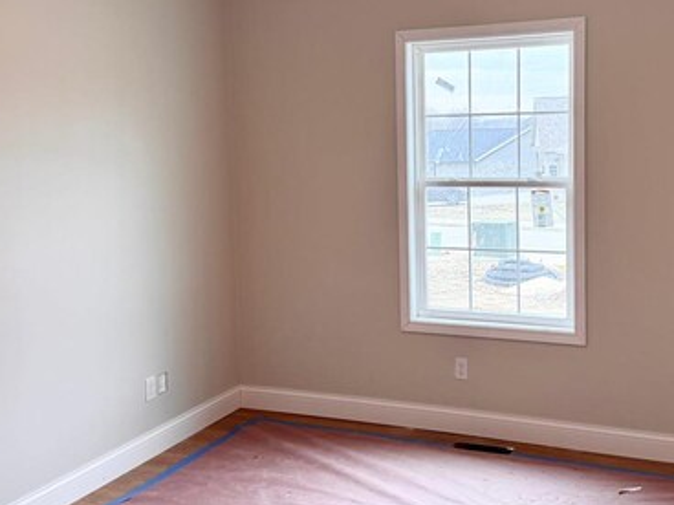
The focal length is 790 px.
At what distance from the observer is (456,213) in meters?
3.91

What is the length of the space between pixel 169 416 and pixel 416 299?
1.35 m

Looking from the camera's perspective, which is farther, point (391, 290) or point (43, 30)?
point (391, 290)

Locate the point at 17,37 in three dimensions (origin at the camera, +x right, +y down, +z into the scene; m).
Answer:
(-1.22, -0.83, 3.11)

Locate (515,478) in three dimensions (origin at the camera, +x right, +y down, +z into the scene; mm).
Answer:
(778, 976, 3454)

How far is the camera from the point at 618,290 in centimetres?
351

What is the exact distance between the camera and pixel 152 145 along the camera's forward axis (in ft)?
12.5

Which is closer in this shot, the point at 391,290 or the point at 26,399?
the point at 26,399

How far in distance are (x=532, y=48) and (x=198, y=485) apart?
97.5 inches

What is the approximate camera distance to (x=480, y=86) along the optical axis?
375 centimetres

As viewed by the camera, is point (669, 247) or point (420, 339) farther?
point (420, 339)

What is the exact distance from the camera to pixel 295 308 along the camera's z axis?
432cm

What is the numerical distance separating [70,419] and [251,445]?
89 cm

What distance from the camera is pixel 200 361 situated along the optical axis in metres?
4.24

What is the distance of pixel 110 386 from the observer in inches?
145

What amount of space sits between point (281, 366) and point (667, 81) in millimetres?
2482

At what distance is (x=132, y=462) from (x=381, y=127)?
196cm

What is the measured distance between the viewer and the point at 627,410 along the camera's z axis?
3.58m

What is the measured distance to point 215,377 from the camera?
4.36 m

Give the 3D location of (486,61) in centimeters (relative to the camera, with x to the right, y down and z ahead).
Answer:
(72, -93, 372)

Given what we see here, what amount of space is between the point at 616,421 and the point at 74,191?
8.57 ft
